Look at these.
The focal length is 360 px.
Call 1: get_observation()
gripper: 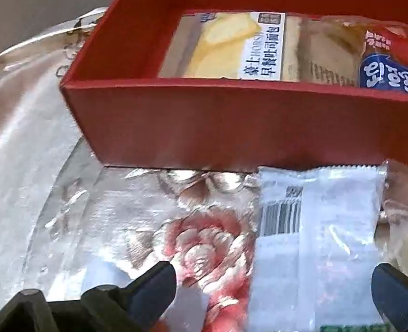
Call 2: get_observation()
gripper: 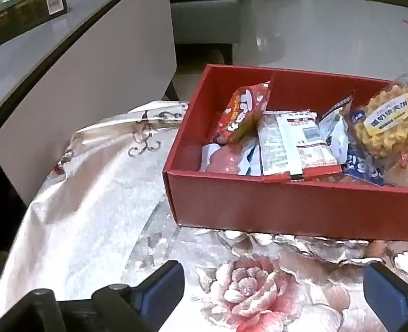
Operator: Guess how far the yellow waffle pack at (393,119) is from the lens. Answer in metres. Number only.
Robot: 0.298
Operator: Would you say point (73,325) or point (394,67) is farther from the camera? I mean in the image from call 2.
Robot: point (394,67)
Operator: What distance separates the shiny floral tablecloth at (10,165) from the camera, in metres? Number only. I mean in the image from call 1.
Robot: 0.236
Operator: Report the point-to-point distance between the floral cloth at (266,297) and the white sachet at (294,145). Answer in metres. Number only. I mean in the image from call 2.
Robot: 0.130
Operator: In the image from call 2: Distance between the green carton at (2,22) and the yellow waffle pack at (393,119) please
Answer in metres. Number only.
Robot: 0.488
